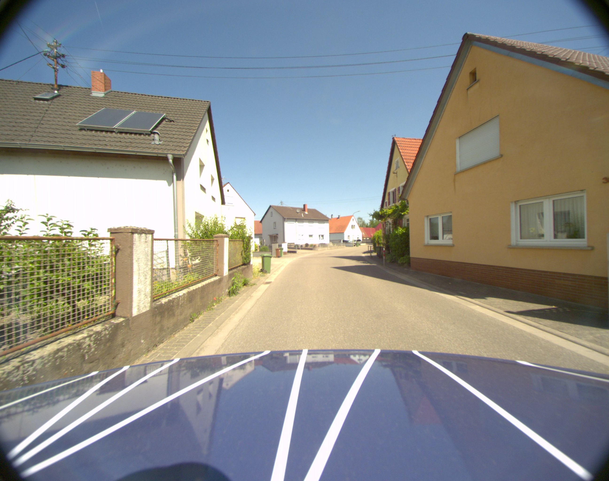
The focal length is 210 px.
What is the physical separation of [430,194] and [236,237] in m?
7.97

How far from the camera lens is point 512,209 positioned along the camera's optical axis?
596 centimetres

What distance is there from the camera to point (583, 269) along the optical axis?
4609 millimetres

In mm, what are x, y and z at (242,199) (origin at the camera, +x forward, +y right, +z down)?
(31015, -9190, -6266)

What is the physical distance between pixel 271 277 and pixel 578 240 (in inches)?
380

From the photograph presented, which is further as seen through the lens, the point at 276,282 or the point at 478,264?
the point at 276,282

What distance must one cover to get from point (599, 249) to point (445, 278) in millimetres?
4163

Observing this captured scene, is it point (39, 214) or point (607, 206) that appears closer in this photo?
point (607, 206)

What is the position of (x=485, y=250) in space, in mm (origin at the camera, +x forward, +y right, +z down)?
(6719, 5641, 246)

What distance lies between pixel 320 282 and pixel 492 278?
5567 mm

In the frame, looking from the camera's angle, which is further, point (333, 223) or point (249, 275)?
point (333, 223)

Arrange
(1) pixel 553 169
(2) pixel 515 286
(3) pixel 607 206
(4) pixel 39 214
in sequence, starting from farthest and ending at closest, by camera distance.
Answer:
(4) pixel 39 214, (2) pixel 515 286, (1) pixel 553 169, (3) pixel 607 206

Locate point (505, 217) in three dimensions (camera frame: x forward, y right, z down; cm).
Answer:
(612, 571, -73)

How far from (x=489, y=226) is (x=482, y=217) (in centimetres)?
37

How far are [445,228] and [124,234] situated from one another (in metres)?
12.0

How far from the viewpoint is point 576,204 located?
4.78 metres

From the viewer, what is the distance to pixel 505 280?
6.17 m

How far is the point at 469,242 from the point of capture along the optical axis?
726cm

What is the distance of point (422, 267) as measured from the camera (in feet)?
31.5

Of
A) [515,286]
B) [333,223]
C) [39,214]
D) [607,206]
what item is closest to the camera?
[607,206]

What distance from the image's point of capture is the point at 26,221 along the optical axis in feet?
22.0

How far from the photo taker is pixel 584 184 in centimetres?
457

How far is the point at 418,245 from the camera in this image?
9.81m
